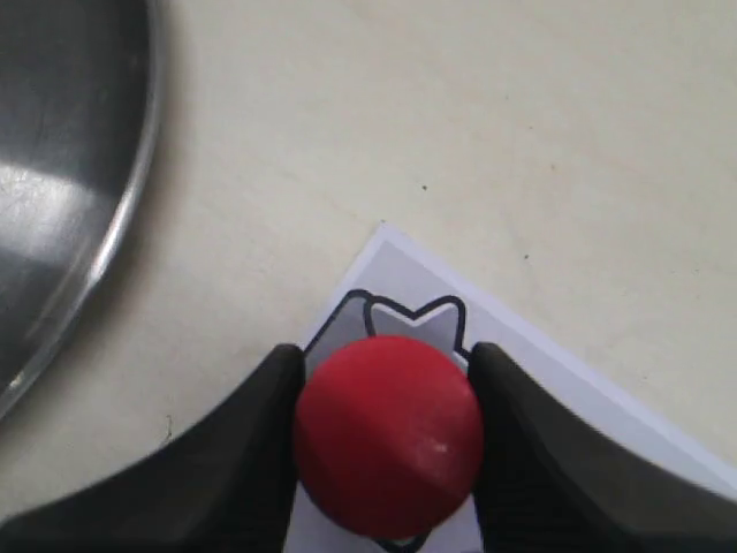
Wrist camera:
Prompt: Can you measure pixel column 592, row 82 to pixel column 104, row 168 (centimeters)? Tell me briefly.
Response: Best guess: 14.5 cm.

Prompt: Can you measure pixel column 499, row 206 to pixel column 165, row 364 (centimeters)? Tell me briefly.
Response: Best guess: 10.3 cm.

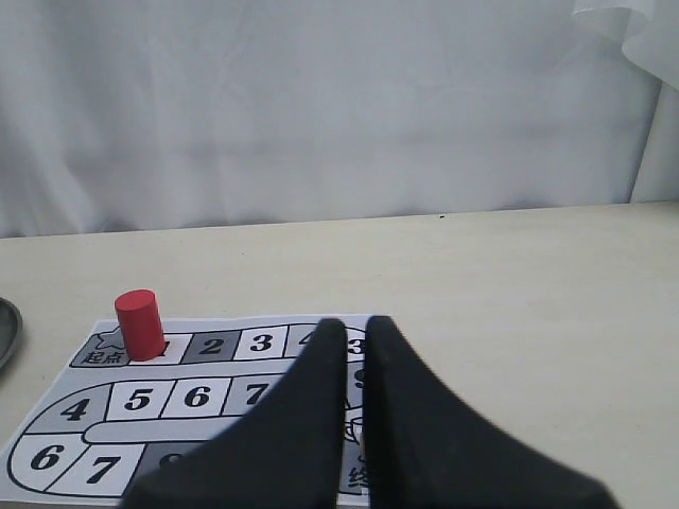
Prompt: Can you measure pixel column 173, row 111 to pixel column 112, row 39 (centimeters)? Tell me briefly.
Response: Best guess: 10.5 cm.

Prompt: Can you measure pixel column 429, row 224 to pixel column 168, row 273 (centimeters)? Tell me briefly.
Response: Best guess: 34.3 cm.

